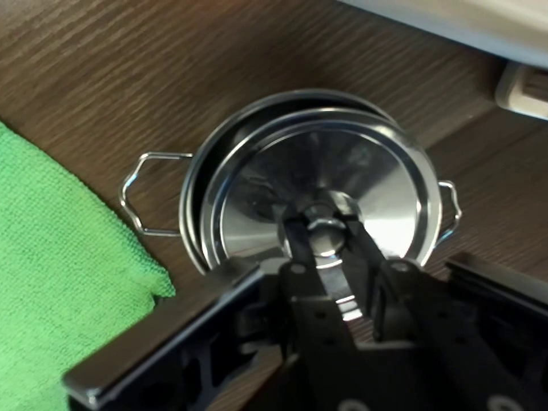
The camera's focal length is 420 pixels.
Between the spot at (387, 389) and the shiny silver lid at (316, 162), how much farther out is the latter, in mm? Something like 85 mm.
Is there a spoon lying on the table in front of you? no
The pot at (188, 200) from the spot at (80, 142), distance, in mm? The distance is about 53 mm.
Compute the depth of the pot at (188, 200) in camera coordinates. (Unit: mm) 175 mm, roughly.
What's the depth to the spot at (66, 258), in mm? I'd say 197 mm.
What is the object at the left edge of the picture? a green cloth
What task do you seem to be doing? putting on or lifting off a pot's lid
